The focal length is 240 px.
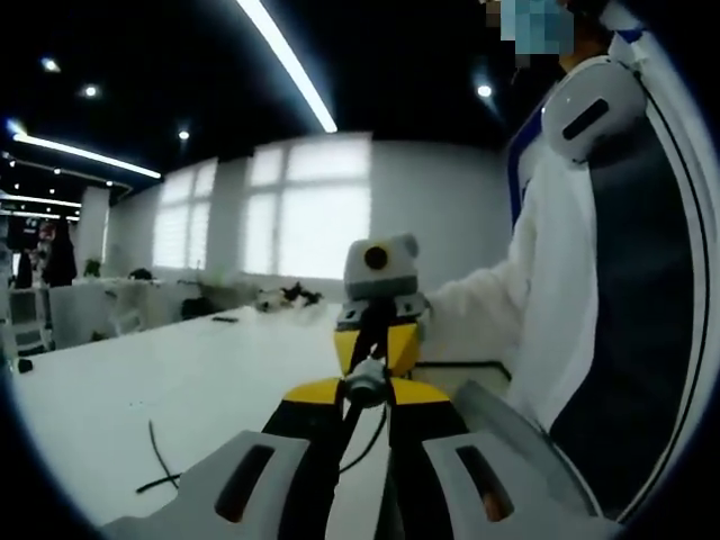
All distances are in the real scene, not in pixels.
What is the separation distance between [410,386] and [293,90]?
286.2 cm

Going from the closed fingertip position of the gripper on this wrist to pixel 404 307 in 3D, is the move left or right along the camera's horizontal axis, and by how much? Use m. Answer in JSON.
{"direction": "right", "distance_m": 0.034}

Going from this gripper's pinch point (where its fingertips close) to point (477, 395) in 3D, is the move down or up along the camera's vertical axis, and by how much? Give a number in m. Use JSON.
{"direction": "down", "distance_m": 0.100}

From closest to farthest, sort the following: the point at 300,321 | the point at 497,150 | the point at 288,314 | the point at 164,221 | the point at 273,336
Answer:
the point at 273,336, the point at 300,321, the point at 288,314, the point at 497,150, the point at 164,221

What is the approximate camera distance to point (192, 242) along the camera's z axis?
2800mm

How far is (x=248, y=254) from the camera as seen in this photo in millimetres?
2689

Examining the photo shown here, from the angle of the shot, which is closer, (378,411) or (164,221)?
(378,411)

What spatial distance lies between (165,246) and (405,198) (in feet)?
12.19

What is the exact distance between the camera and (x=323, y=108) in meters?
1.78

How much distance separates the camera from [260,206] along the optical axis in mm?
2648

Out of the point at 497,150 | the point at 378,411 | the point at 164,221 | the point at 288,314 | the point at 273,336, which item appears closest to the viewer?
the point at 378,411

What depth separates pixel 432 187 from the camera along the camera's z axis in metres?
2.37

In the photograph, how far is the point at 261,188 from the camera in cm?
264.0

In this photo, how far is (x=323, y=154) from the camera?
8.276 ft

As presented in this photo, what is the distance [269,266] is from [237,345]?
1908 mm

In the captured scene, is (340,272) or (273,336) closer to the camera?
(273,336)

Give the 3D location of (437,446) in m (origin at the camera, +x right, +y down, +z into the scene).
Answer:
(0.021, 0.049, 0.052)

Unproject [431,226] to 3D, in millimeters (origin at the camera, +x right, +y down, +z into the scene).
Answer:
(711, -475, 2391)

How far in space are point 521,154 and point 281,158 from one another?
2.73 metres

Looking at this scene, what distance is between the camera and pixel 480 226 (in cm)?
230.6

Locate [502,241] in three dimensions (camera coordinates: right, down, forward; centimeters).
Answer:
(151.6, -33.6, 227.2)

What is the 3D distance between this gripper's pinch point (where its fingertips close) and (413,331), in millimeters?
56

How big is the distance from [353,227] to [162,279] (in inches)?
129.83

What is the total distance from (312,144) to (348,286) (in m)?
2.83

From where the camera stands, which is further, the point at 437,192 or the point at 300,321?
the point at 437,192

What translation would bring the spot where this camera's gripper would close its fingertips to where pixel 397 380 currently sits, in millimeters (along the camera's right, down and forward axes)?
(14, -4, -6)

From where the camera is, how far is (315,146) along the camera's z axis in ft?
8.30
